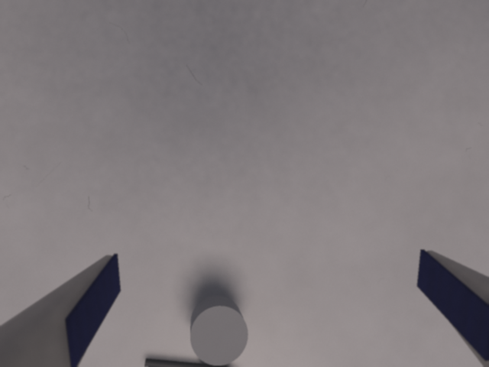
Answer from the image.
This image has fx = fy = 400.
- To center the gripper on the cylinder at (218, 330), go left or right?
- Going by the photo, left.
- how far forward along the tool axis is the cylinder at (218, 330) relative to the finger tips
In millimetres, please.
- Close to 95 mm.
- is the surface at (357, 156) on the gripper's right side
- Yes.
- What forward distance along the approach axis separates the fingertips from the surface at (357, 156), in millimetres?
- I'd say 173 mm.
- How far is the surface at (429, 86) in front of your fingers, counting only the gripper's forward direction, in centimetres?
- 19.6 cm ahead.
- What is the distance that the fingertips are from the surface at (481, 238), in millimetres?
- 248 mm in a straight line.
